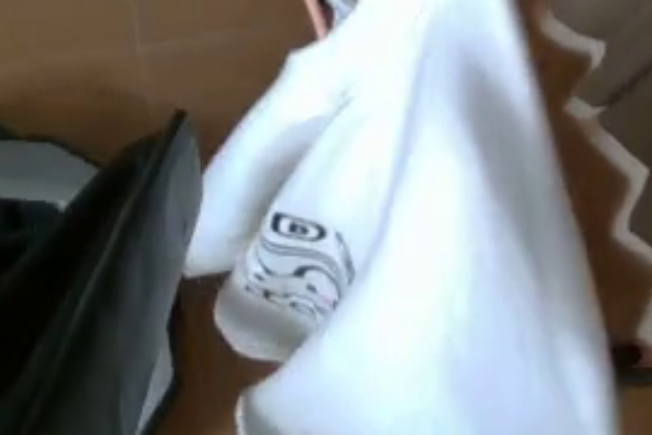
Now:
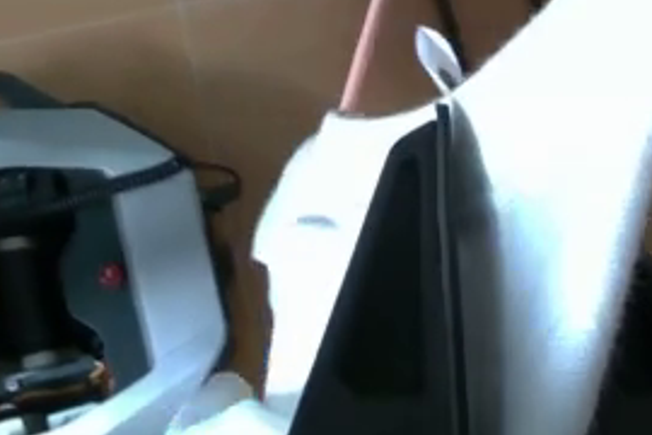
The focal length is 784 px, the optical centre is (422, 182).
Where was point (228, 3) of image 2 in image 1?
[189, 47]
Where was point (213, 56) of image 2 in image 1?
[171, 98]
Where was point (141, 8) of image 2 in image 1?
[101, 47]
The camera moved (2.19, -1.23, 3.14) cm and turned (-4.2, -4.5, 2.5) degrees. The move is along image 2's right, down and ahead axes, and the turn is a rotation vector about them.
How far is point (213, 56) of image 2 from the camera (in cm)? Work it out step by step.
Match in image 1: (171, 98)
Lens distortion: small
With the camera's turn undone = (171, 98) rotated by (4.2, 4.5, -2.5) degrees = (231, 51)
Parallax in x = 231 − 213 = 18 px
Pixels from centre = 231 − 422 = -191 px
Depth = (focal length × move right − pixels from centre × move ahead) ÷ parallax = (784 × 2.19 − (-191) × 3.14) ÷ 18 = (1716.96 − (-599.74)) ÷ 18 = 2316.7 ÷ 18 = 128.7 cm
